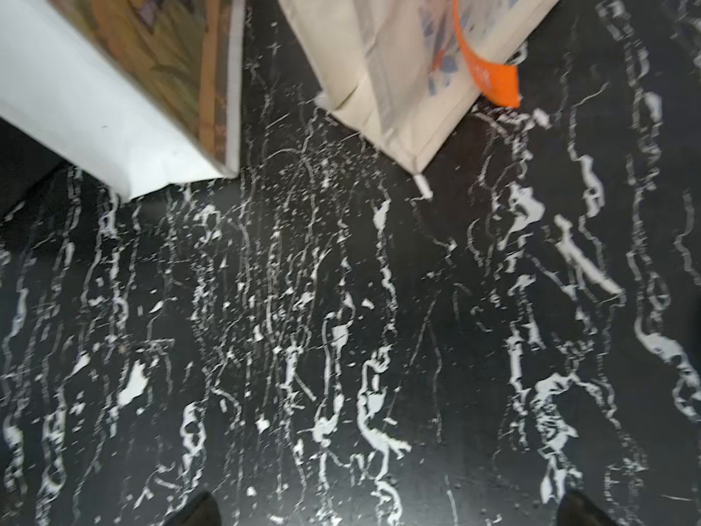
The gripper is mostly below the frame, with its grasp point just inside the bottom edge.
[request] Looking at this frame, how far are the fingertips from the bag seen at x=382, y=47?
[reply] 10.4in.
